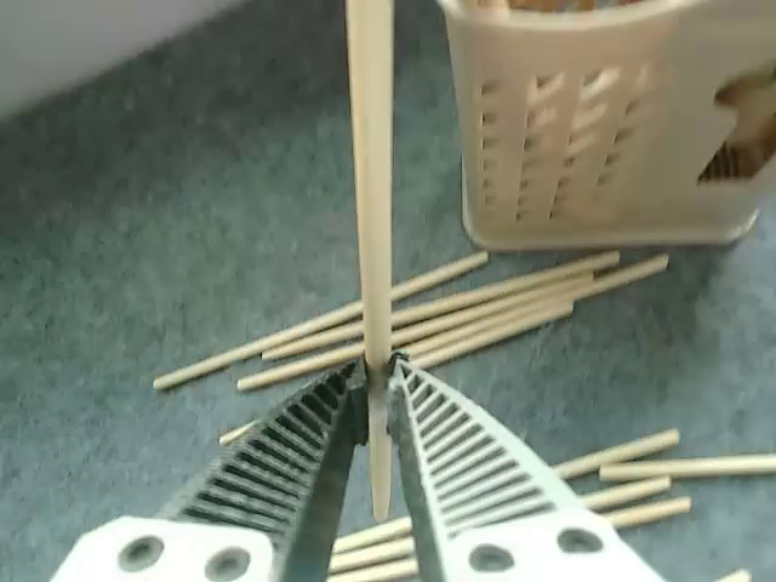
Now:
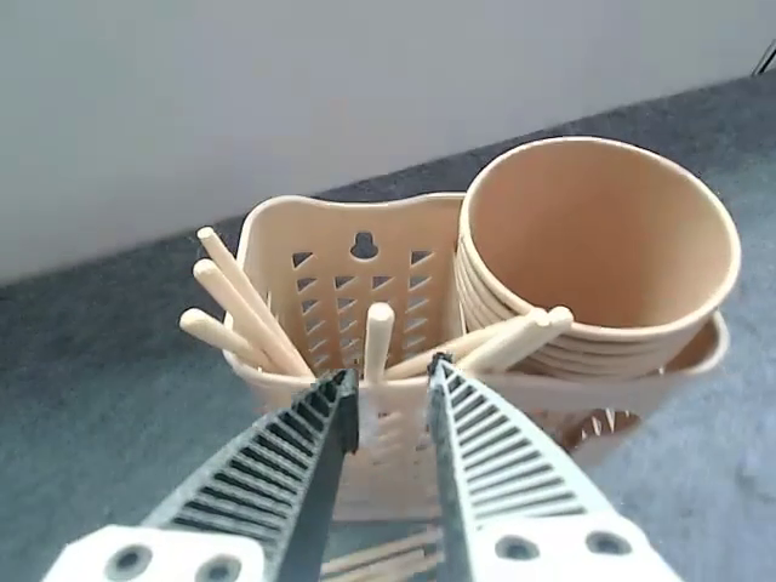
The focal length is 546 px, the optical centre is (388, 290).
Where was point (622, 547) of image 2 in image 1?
on the gripper
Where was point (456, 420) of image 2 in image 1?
on the gripper
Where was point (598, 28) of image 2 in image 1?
out of view
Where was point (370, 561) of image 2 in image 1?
[534, 282]
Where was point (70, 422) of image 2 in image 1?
[245, 178]
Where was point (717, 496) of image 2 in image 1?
out of view
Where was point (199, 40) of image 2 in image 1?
out of view
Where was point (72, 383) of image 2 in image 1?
[238, 145]
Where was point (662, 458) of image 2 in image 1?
out of view
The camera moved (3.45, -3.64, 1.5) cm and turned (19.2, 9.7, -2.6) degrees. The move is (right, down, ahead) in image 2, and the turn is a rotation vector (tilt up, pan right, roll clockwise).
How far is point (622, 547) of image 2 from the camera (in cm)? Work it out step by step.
In image 1: it moves with the camera, so can't triangulate
Depth by eye ~ 6.6 cm
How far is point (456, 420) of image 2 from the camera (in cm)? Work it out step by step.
In image 1: it moves with the camera, so can't triangulate
Depth by eye ~ 9.7 cm
